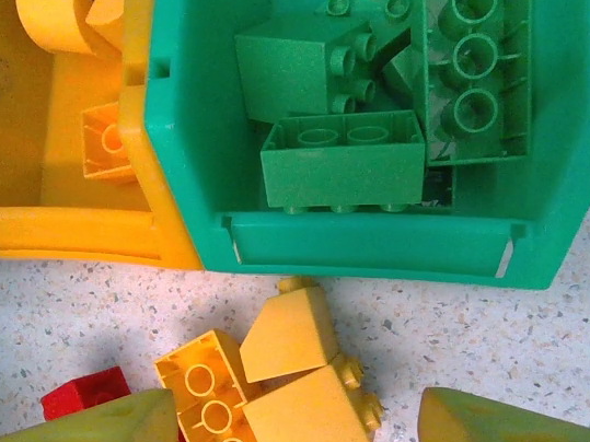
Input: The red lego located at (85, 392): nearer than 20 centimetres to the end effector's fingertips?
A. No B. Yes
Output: B. Yes
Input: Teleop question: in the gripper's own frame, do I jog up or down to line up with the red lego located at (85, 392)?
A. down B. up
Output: A. down
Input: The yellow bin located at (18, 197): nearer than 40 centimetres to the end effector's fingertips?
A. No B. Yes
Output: B. Yes
